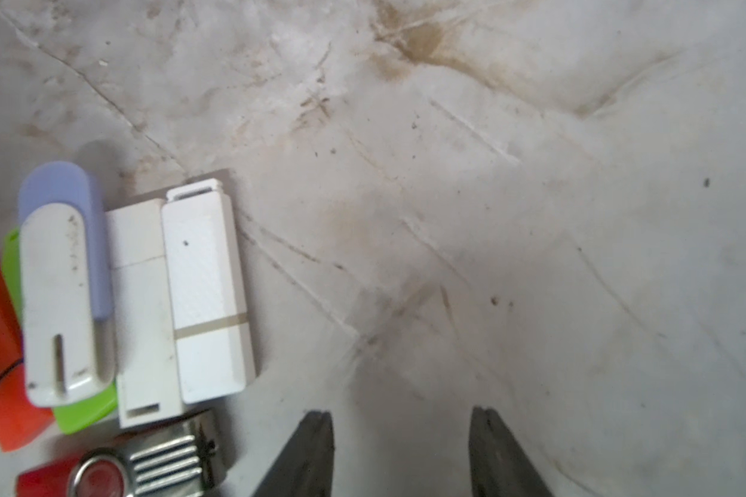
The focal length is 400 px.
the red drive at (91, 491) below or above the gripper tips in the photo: below
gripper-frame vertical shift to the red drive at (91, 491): down: 19 millimetres
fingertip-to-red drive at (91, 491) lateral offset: left: 80 millimetres
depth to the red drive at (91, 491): 102 millimetres
